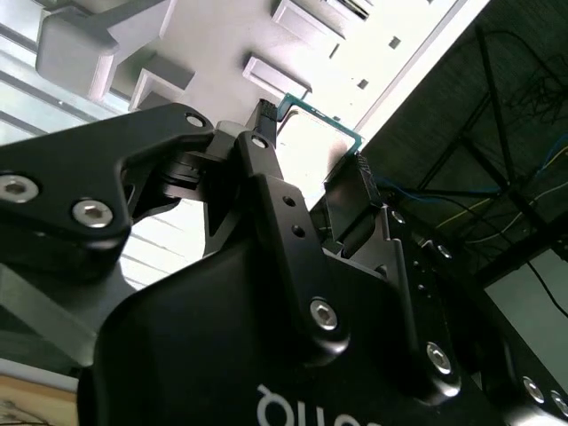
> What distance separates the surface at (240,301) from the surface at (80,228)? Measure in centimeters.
3.2 cm
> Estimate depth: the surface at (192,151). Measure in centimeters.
10.4 cm
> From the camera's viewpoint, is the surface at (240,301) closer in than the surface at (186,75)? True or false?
True
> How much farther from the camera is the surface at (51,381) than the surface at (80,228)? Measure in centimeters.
88.5 cm
